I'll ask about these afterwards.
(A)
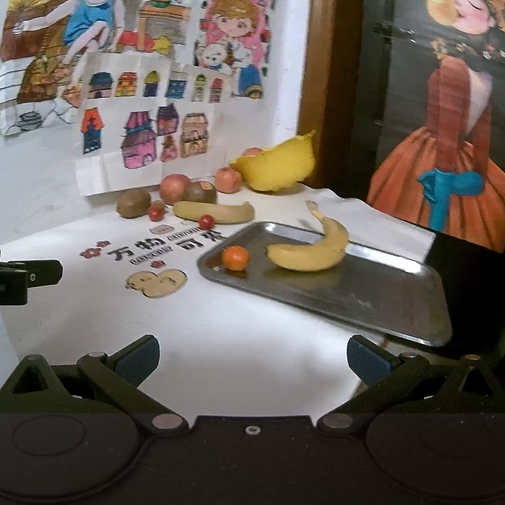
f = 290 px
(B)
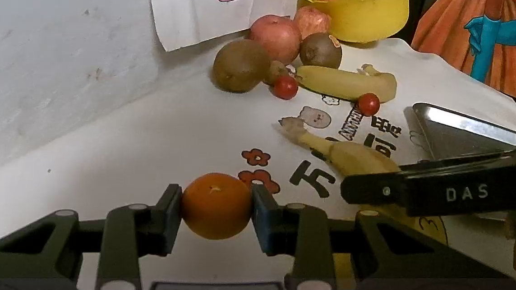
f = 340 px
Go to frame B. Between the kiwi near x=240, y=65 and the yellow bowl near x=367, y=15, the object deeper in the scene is the yellow bowl.
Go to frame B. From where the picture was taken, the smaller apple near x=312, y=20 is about 504 mm away.
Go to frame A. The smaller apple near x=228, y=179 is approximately 64 mm in width.
